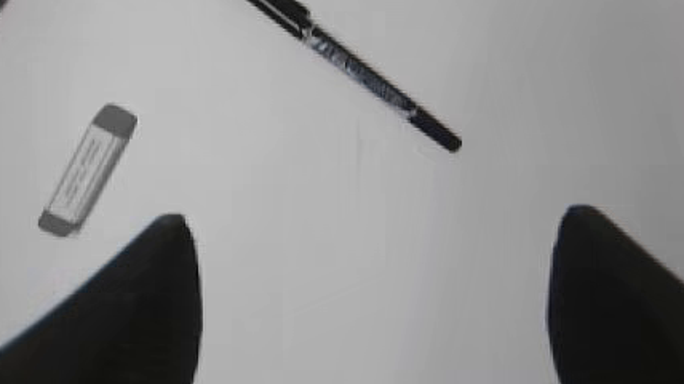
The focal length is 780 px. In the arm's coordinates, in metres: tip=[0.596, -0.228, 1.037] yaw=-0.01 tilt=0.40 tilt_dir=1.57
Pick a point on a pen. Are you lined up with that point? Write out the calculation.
Pen: at (280, 7)
Where the gripper would land: (371, 147)
Error right in the image: about -0.043 m
Error up in the image: about 0.066 m
Image right, in the arm's axes = (cos(yaw), sin(yaw)) = (cos(-0.01), sin(-0.01)) = (1.000, -0.010)
Image up, in the arm's axes = (-sin(yaw), cos(yaw)) = (0.010, 1.000)
Move = error right * image right + error up * image up = -0.043 * (1.000, -0.010) + 0.066 * (0.010, 1.000) = (-0.042, 0.066) m
Goal = tip + move = (0.596, -0.228) + (-0.042, 0.066) = (0.554, -0.162) m
Distance to move = sqrt((-0.042)^2 + 0.066^2) = 0.078 m
Lined up (within 0.02 m)? 0.078 >= 0.02, so no
